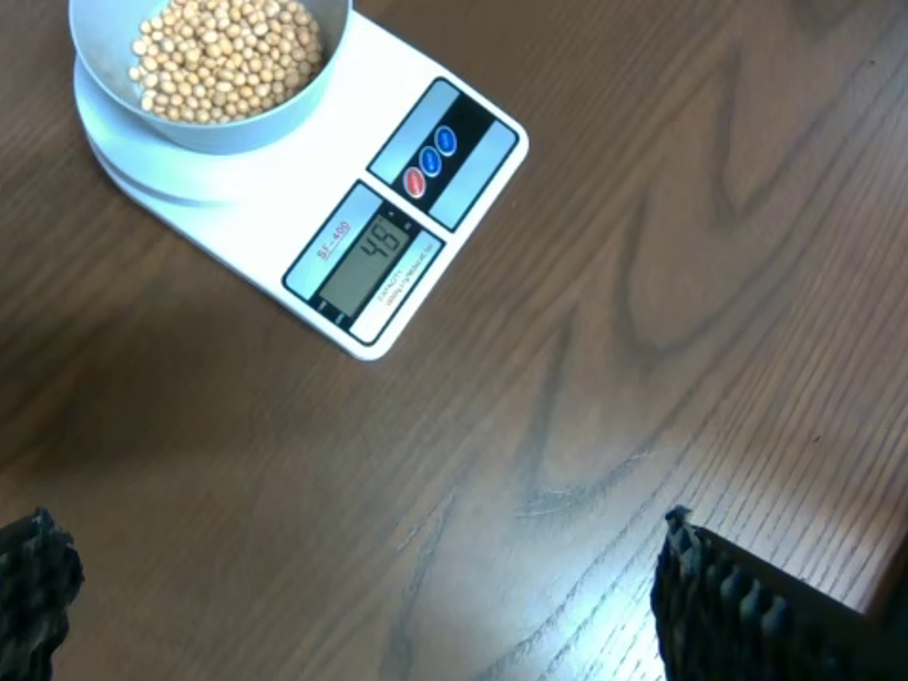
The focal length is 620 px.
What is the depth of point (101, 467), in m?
0.299
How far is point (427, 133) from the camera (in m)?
0.319
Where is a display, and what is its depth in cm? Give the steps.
Location: (380, 245)
Opposite edges: (335, 305), (395, 224)
Span in the image = sqrt((395 - 335)**2 + (305 - 224)**2) = 101 px
True span ~ 5.1 cm
Distance from the camera = focal length * true span / span in the image = 620 * 5.1 / 101 = 31.3 cm
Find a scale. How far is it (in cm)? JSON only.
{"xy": [338, 211], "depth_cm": 30.7}
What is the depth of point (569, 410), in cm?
31.2
